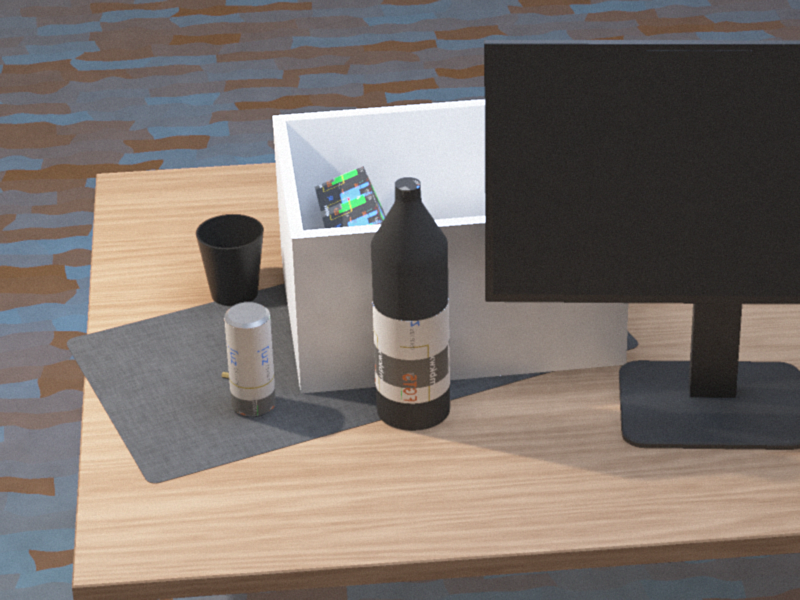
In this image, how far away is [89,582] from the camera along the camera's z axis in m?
2.44

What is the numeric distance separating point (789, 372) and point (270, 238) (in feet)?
2.41

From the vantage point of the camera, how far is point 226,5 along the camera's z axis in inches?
216.19

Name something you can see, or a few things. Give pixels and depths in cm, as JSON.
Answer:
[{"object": "cup", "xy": [231, 257], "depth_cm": 284.2}, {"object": "bottle", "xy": [411, 313], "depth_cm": 257.0}]

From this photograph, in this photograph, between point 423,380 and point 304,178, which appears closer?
point 423,380

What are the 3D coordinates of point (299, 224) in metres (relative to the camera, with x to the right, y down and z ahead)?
(-0.117, -0.088, 2.636)

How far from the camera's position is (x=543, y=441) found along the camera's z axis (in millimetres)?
2639

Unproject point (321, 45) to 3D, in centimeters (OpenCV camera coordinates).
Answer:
(-18.4, -59.7, 529.7)

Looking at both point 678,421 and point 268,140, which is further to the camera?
point 268,140

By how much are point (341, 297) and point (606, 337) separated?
0.33 m

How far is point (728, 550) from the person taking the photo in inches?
98.00

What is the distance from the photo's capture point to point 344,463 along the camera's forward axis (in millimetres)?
2612

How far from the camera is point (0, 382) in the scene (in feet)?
13.67

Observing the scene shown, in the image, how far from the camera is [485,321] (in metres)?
2.71

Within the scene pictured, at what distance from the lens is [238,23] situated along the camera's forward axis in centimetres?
540.6

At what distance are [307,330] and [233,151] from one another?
224.1 cm

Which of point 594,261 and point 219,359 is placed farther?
point 219,359

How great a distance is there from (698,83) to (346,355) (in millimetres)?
555
